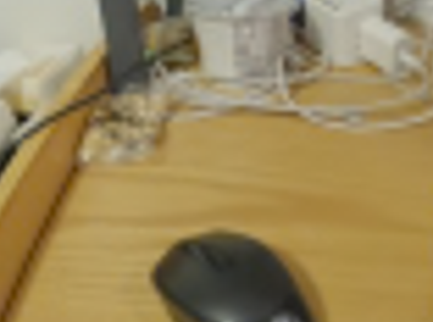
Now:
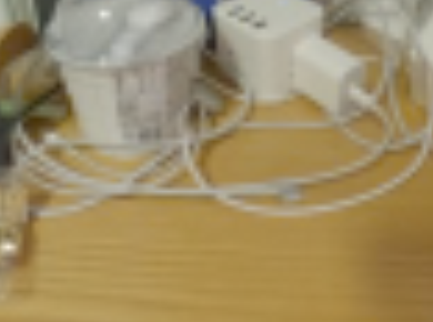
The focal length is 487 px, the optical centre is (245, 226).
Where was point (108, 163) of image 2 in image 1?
[223, 91]
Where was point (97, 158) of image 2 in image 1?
[215, 87]
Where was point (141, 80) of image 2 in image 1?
[252, 30]
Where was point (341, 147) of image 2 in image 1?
[393, 93]
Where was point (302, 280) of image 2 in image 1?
[358, 165]
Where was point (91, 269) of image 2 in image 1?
[208, 150]
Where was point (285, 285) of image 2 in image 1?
[346, 167]
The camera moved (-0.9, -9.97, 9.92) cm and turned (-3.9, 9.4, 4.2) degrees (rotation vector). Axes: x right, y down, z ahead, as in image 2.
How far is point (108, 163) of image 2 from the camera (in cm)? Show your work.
Same point in image 1: (223, 91)
Lens distortion: too large to triangulate
Estimated depth ≈ 29.6 cm
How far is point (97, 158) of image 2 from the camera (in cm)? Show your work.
Same point in image 1: (215, 87)
Lens distortion: too large to triangulate
Estimated depth ≈ 29.8 cm
